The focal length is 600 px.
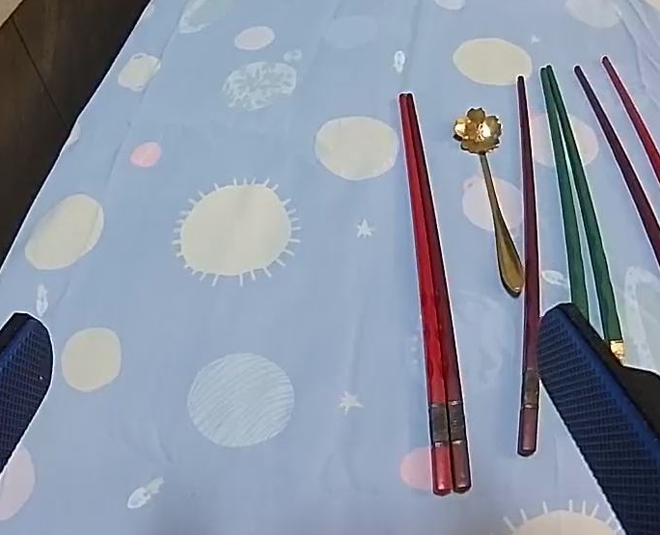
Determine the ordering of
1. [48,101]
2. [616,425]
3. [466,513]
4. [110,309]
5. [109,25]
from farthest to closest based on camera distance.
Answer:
[109,25] → [48,101] → [110,309] → [466,513] → [616,425]

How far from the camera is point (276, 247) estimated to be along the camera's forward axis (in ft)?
1.01

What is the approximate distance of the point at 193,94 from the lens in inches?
15.06

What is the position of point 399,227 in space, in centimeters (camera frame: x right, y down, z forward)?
(3.6, -2.1, 30.9)

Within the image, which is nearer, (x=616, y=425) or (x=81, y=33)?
(x=616, y=425)

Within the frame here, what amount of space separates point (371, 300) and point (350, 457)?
78 mm

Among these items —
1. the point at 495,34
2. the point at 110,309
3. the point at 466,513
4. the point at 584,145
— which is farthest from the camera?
the point at 495,34

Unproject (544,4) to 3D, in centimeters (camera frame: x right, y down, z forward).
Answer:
(17.0, -19.4, 40.3)

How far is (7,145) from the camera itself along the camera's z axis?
500 mm

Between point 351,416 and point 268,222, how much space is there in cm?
11.8

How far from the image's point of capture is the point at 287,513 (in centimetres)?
23.5

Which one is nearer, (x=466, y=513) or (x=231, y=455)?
(x=466, y=513)

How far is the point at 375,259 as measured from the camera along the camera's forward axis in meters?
0.30

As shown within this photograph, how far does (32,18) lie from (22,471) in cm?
45.8

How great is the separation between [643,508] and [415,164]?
0.883ft

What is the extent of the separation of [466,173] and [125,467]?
23.2 cm

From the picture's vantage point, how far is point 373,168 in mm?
331

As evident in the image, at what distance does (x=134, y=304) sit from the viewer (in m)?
0.30

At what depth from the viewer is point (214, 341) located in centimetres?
28.2

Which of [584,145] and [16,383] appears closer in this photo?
[16,383]

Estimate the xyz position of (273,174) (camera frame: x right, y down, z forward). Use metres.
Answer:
(-0.032, -0.053, 0.336)

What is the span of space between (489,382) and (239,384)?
112mm

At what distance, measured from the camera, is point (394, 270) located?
0.968 feet
